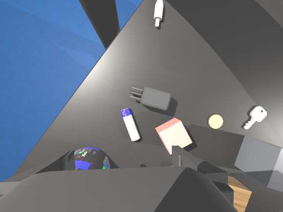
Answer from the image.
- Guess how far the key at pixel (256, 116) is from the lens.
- 275 mm
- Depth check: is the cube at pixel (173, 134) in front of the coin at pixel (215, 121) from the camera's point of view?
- Yes
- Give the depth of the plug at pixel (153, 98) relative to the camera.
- 234 mm
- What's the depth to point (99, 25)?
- 508 mm
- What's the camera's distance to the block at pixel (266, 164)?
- 225 mm
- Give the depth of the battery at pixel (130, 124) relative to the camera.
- 253 mm
